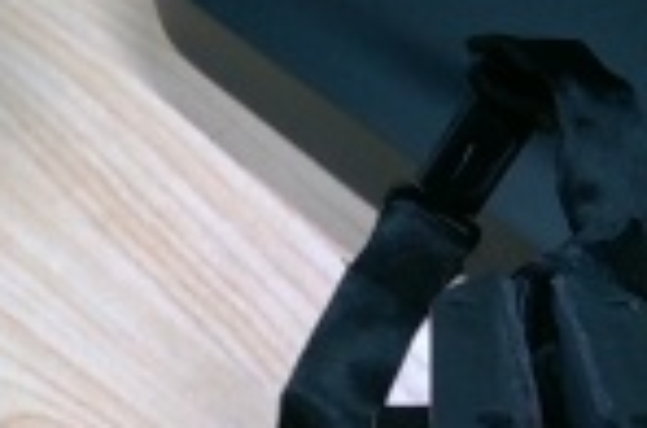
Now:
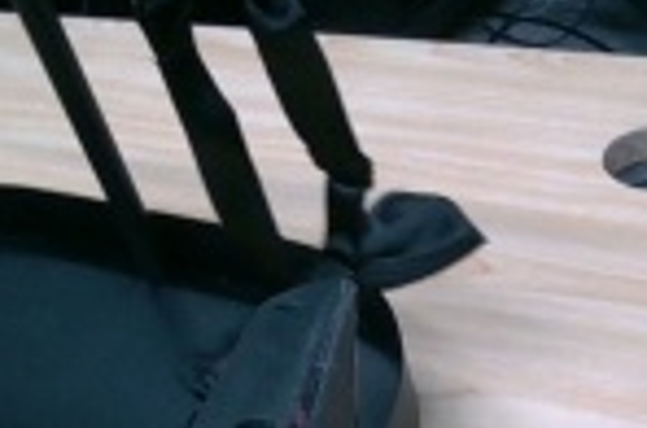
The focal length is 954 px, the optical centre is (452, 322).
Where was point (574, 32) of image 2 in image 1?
out of view
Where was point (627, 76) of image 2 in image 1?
out of view
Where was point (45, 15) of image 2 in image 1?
out of view
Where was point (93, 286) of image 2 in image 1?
out of view
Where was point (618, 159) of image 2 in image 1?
out of view
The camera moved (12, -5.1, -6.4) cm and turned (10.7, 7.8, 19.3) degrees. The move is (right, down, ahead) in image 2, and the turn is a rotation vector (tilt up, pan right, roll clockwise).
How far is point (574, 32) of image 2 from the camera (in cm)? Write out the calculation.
Match in image 1: out of view, so can't triangulate
Depth ≈ 181.8 cm
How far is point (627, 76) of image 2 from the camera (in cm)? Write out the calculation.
Match in image 1: out of view, so can't triangulate
Depth ≈ 46.4 cm
